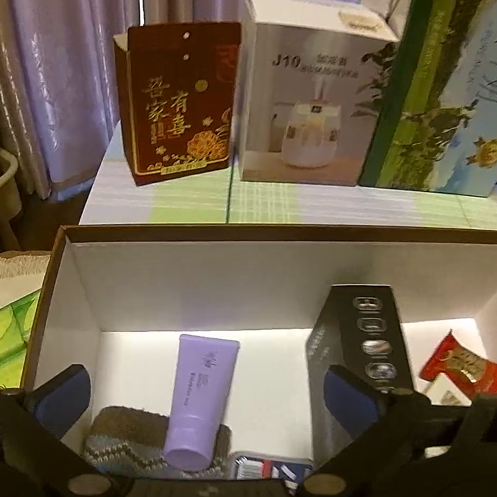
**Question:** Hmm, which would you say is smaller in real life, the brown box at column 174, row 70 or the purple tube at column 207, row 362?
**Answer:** the purple tube

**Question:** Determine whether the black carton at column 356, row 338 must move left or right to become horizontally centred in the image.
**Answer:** left

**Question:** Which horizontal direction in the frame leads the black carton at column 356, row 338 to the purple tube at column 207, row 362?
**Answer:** left

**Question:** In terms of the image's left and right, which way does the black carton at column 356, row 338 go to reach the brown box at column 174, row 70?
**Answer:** left

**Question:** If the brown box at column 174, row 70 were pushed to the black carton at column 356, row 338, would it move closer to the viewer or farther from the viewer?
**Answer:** closer

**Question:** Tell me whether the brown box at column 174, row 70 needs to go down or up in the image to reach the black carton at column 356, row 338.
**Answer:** down

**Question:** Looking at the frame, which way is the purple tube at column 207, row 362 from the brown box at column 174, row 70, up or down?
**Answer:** down

